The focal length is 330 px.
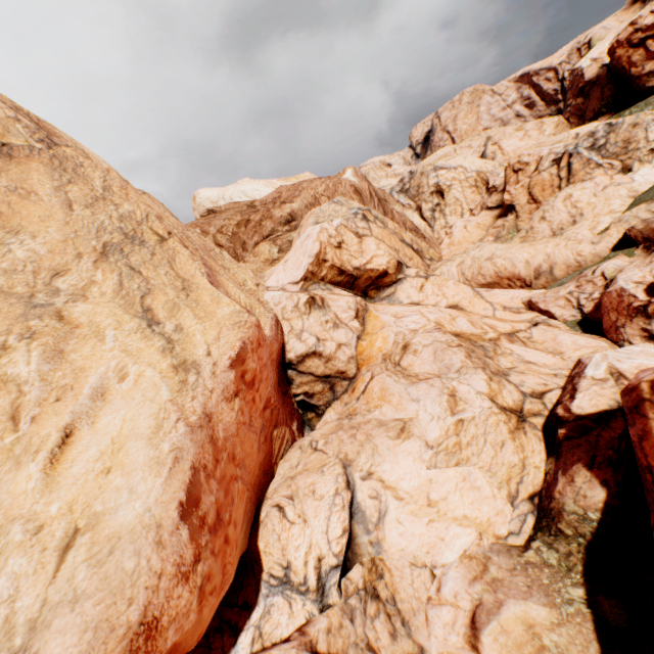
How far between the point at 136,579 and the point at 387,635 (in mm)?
5721

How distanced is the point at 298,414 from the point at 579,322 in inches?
435

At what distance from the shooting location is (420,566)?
7836 millimetres

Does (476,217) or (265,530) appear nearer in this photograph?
(265,530)

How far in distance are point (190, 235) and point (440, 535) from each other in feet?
41.7

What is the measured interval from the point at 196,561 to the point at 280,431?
5940 millimetres

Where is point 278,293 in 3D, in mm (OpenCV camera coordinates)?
(-2041, -1396, 13750)

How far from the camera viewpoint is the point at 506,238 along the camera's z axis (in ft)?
104

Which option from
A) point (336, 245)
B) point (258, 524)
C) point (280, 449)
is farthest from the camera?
point (336, 245)

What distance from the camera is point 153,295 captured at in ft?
26.8

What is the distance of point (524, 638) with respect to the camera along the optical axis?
20.0 ft

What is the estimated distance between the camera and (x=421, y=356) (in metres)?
11.1

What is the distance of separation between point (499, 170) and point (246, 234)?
4108 cm

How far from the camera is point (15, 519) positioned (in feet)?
14.1

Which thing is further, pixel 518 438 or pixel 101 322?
pixel 518 438

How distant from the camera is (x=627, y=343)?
9555 mm

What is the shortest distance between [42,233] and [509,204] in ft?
119

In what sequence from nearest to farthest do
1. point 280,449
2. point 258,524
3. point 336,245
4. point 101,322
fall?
point 101,322 → point 258,524 → point 280,449 → point 336,245

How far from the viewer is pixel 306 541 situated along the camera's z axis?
7930 mm

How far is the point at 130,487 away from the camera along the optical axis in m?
4.96

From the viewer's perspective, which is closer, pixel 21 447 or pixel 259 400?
pixel 21 447

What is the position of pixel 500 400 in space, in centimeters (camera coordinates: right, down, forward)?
(486, 205, 917)

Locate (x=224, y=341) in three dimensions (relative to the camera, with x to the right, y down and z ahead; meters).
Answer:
(-2.35, 0.34, 7.47)
